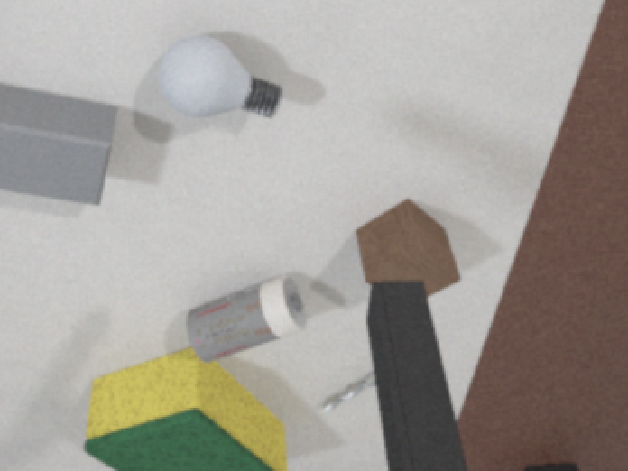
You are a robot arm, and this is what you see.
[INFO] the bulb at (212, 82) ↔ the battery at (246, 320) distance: 13.2 centimeters
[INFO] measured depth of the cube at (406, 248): 27.5 centimeters
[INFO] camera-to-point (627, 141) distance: 152.8 centimeters
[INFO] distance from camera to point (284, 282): 30.9 centimeters
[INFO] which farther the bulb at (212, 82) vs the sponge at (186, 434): the sponge
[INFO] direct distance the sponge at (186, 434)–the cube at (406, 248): 14.9 centimeters
